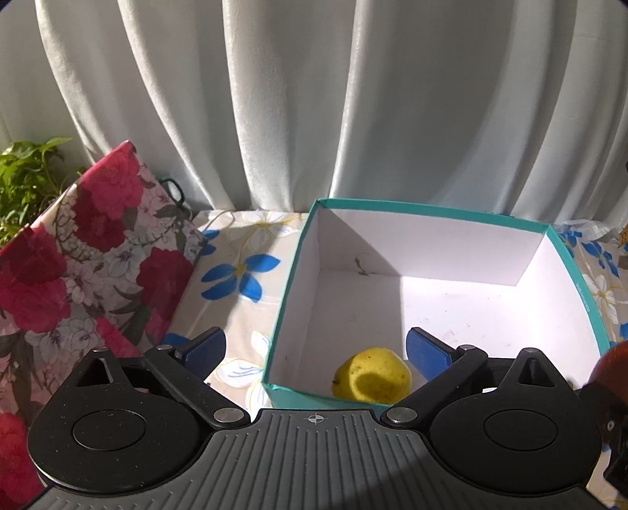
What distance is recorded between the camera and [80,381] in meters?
0.063

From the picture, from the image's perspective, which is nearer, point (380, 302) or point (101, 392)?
point (101, 392)

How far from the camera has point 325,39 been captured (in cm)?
28.1

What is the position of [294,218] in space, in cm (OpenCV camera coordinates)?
(-3.1, -6.4, 45.9)

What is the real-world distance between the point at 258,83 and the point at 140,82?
20.2 cm

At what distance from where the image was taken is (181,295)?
35.5cm

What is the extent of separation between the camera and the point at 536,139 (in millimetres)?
342

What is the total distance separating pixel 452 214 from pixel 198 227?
0.379 metres

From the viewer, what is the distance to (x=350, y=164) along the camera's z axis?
1.288 feet

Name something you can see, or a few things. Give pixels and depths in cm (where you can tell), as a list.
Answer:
- red-flowered bag (79, 267): 23.3 cm
- yellow fruit (373, 379)
- teal-rimmed box (432, 208): 28.9 cm

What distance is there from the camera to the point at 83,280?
0.237 meters

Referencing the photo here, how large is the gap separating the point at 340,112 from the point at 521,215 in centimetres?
38.2

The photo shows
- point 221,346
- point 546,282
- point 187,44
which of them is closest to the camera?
point 221,346

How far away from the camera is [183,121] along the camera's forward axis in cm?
35.3

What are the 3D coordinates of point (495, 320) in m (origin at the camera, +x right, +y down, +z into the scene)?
(0.221, 0.075, 0.304)

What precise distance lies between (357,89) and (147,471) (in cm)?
37.2

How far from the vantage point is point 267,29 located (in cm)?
25.9
